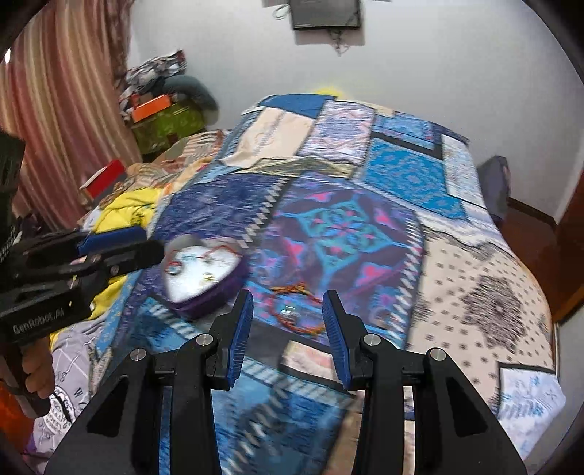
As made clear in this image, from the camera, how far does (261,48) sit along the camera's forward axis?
41.03 inches

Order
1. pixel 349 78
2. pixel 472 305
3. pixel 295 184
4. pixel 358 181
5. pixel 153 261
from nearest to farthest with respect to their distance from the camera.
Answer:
pixel 153 261
pixel 472 305
pixel 295 184
pixel 358 181
pixel 349 78

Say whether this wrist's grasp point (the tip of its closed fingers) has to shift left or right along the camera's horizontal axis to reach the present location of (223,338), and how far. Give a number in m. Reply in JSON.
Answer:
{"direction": "left", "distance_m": 0.025}

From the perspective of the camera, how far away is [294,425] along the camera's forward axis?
138 millimetres

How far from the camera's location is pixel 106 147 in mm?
1230

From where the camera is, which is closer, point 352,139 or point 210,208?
point 210,208

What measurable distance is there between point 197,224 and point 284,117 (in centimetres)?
47.9

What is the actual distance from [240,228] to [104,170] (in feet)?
3.77

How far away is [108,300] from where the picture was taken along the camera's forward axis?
372 mm

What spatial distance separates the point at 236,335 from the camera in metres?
0.08

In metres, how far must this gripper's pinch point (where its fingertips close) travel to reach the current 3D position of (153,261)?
0.09

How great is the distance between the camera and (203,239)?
25.3 centimetres

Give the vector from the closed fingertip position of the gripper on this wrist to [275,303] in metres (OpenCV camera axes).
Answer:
(-0.011, 0.027, 0.098)

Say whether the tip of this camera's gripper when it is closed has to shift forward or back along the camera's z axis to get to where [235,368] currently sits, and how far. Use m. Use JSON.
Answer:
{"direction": "back", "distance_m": 0.058}

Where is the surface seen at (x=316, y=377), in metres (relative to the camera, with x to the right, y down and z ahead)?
(0.028, 0.118, 0.171)

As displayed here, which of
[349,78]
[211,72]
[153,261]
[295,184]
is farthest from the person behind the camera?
[211,72]

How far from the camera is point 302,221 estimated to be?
27.6cm

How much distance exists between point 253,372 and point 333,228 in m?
0.18

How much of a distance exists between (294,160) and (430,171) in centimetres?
35.2

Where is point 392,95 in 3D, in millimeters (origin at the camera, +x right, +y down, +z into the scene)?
(635, -858, 1013)

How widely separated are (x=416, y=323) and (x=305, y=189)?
0.735 ft

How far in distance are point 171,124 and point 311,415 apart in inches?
66.71

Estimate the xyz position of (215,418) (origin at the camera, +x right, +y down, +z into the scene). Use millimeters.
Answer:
(-58, 149, 140)

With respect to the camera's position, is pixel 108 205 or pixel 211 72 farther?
pixel 211 72

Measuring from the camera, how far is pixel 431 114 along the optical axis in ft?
3.19

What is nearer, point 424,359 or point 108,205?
point 424,359

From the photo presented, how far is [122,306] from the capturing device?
243 mm
